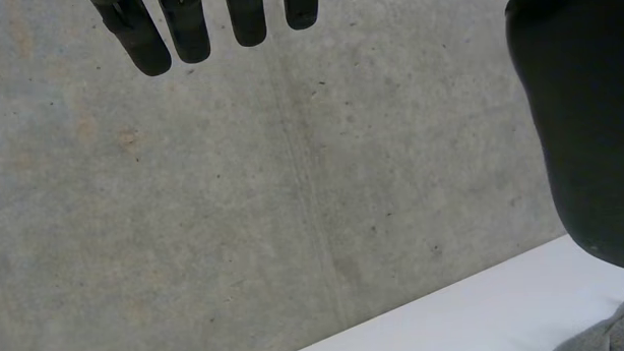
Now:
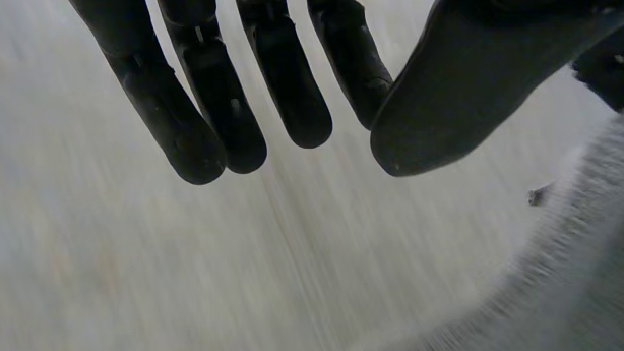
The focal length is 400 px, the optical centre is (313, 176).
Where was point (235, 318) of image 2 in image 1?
[237, 195]
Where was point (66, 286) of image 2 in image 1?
[94, 151]
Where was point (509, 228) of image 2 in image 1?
[483, 149]
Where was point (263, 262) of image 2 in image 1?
[265, 151]
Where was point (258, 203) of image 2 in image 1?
[265, 99]
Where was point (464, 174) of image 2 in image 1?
[452, 96]
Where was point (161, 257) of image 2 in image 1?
[176, 136]
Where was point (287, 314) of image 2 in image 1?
[281, 197]
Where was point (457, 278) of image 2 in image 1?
[431, 185]
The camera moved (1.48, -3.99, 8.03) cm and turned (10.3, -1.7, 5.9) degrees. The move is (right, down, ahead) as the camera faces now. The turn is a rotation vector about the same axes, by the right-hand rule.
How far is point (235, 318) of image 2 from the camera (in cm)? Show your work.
Same point in image 1: (237, 195)
Lens distortion: small
Without the rotation = (237, 195) rotated by (-10.3, 1.7, -5.9) degrees = (254, 275)
Disparity in y = 275 - 318 = -43 px
Pixels from centre = 275 - 176 = 99 px
Depth = (focal length · move down - pixels from centre · move ahead) / disparity = (400 · (-3.99) - 99 · 8.03) / (-43) = (-1596 - 794.97) / (-43) = -2390.97 / (-43) = 55.6 cm
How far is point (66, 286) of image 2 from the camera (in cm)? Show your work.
Same point in image 1: (94, 151)
Lens distortion: small
Without the rotation = (94, 151) rotated by (-10.3, 1.7, -5.9) degrees = (109, 245)
Disparity in x = 109 - 66 = 43 px
Pixels from centre = 109 - 313 = -204 px
Depth = (focal length · move right - pixels from centre · move ahead) / disparity = (400 · 1.48 - (-204) · 8.03) / 43 = (592 - (-1638.12)) / 43 = 2230.12 / 43 = 51.9 cm
